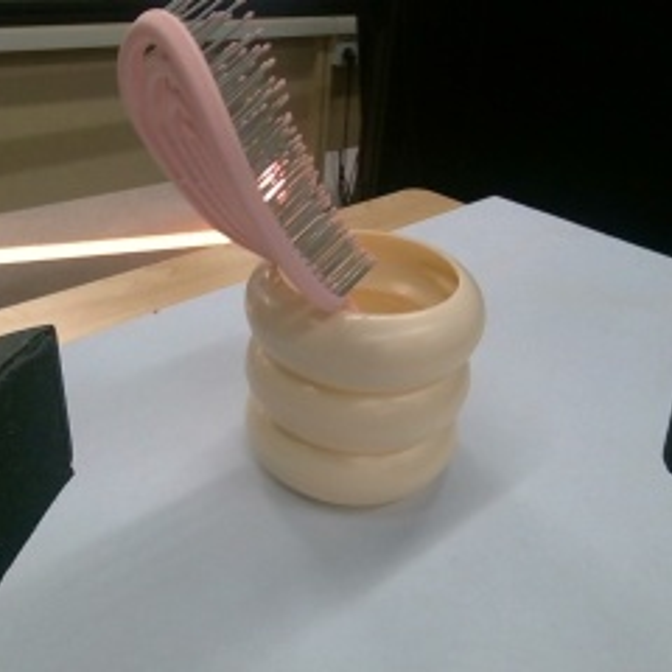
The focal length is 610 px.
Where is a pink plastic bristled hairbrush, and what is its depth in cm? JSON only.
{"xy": [200, 91], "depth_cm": 16.4}
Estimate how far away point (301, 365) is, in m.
0.235
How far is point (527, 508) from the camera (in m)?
0.281
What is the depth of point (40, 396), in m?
0.084
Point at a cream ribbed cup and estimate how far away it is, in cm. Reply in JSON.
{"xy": [357, 371], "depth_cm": 22.9}
